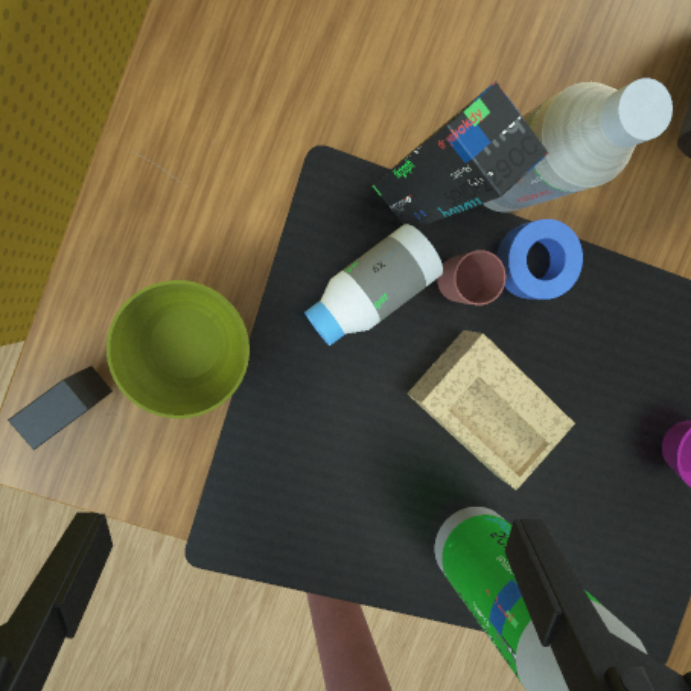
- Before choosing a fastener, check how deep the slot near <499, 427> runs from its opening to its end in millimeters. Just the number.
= 6
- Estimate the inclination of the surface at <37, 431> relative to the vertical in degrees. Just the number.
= 90
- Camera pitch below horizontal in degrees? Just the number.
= 77
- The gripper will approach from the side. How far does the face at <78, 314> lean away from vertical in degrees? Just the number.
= 90
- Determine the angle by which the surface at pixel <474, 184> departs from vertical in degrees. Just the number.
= 0
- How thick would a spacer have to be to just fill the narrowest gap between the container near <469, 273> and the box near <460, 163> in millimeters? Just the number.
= 36
